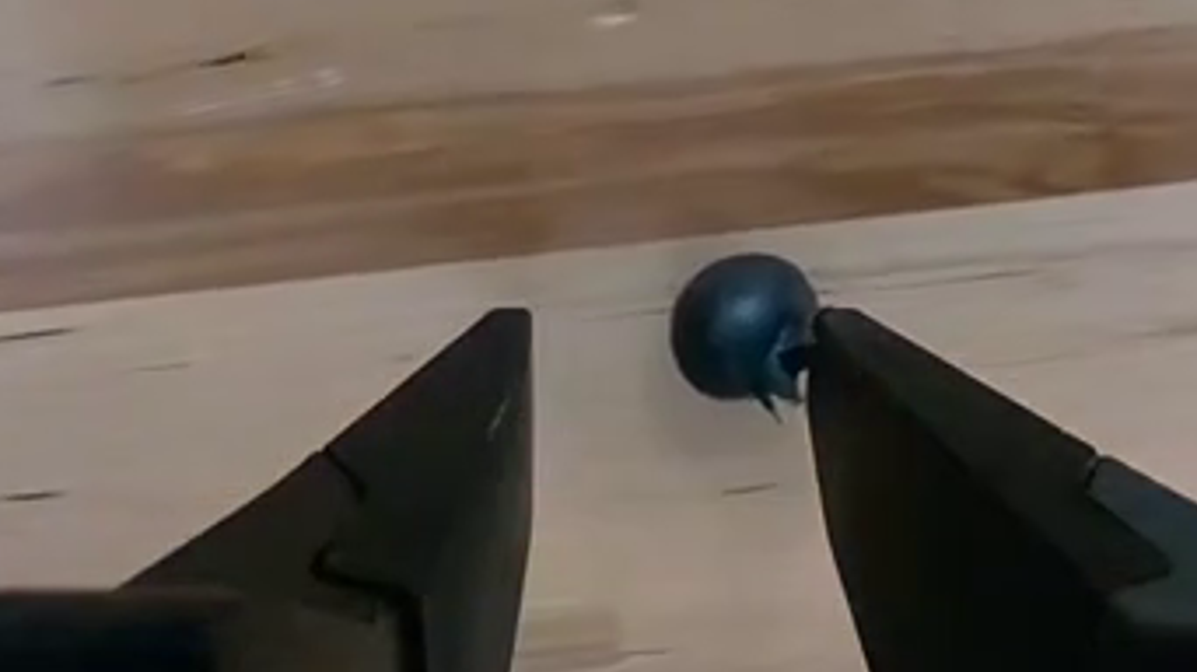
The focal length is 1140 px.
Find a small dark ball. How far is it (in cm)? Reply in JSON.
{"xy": [740, 327], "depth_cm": 11.4}
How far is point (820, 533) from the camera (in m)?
0.13
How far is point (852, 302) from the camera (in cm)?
11.8
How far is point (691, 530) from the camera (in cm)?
12.9
